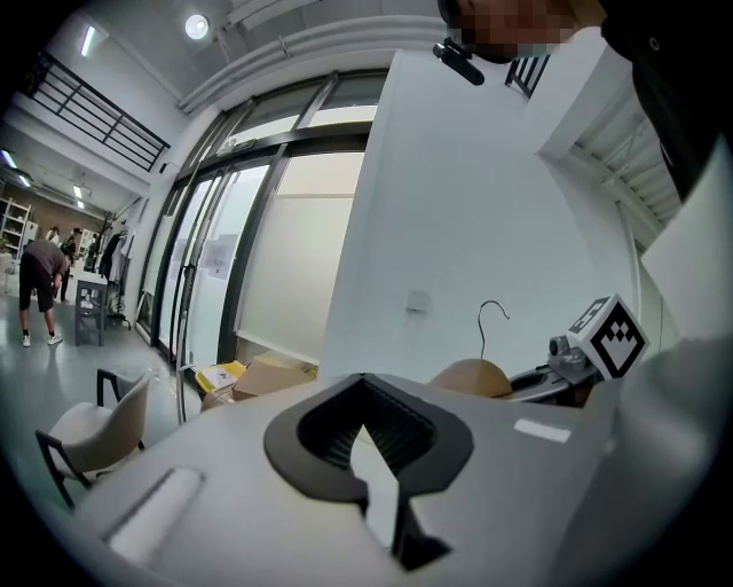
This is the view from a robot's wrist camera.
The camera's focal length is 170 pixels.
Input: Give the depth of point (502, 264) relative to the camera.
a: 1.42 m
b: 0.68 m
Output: b
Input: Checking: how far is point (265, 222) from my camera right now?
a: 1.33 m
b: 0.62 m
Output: a
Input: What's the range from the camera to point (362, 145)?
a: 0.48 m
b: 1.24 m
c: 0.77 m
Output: b
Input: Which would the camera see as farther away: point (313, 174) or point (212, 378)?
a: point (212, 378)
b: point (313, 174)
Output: b
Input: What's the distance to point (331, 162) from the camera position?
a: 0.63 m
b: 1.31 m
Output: b
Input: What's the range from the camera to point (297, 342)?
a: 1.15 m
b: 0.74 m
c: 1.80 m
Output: a
